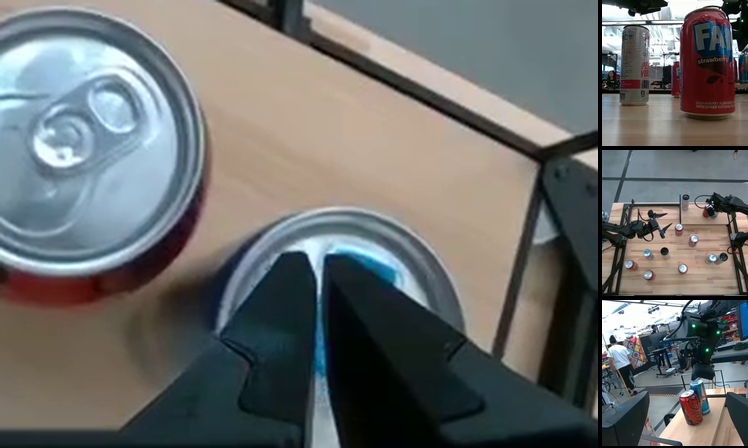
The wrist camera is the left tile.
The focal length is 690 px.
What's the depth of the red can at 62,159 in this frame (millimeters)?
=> Approximately 130 millimeters.
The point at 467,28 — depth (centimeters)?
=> Approximately 136.5 centimeters.
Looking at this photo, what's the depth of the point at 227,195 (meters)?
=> Approximately 0.269 meters.
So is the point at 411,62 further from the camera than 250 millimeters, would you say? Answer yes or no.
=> Yes.
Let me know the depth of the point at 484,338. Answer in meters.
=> Approximately 0.300 meters.
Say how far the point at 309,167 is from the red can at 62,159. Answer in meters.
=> Approximately 0.160 meters.
